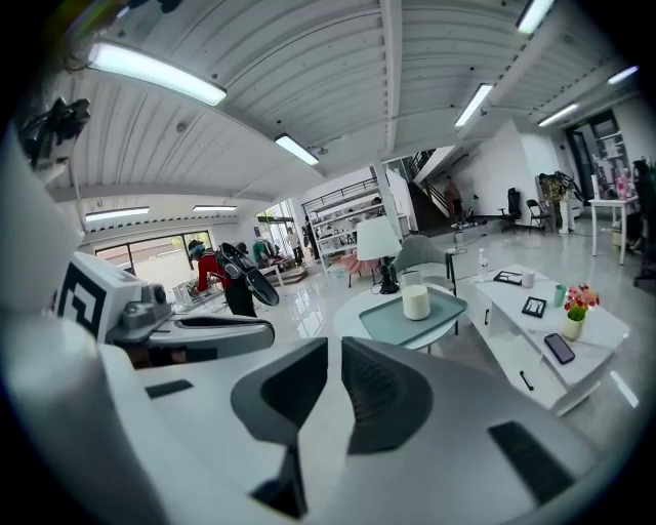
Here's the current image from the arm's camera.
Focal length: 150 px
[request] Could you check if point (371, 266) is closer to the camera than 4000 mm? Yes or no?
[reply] yes
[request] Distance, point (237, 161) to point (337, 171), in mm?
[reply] Roughly 2512 mm.
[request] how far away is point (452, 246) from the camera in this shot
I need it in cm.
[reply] Its depth is about 318.7 cm.
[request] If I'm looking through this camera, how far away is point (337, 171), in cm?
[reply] It's about 383.2 cm away.
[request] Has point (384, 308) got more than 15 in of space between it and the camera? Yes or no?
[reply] yes
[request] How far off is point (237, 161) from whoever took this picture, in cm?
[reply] 224.5 cm.
